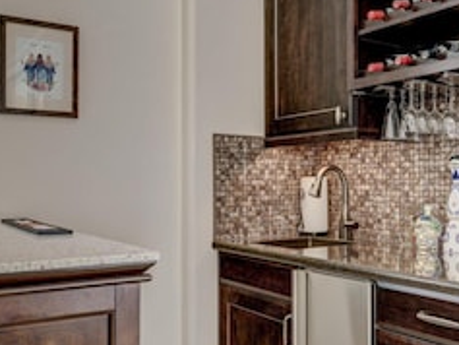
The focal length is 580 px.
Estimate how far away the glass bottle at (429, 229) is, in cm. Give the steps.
Opposite edges: (428, 203), (428, 254)
Physical span ≈ 19.7 cm
Apparent span = 254 - 203 = 51 px
Distance from the camera = focal length × physical span / apparent span = 580 × 19.7 / 51 = 224.0 cm
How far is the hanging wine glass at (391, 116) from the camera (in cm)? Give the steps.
Opposite edges: (391, 87), (396, 140)
Physical span ≈ 22.6 cm
Apparent span = √((396 - 391)² + (140 - 87)²) = 53 px
Distance from the camera = focal length × physical span / apparent span = 580 × 22.6 / 53 = 247.3 cm
